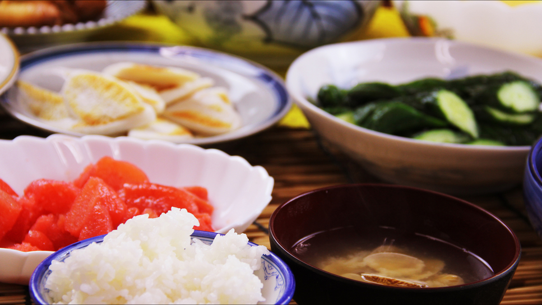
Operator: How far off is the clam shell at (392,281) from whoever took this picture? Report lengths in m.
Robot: 0.330 m.
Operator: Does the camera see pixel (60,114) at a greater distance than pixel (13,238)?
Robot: Yes.
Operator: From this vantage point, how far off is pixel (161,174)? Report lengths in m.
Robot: 0.427 m.
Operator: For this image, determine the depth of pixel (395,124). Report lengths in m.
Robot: 0.463 m.
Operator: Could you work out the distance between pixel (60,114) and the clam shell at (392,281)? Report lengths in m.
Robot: 0.266 m.
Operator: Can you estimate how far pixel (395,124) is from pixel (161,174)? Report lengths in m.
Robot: 0.149 m.
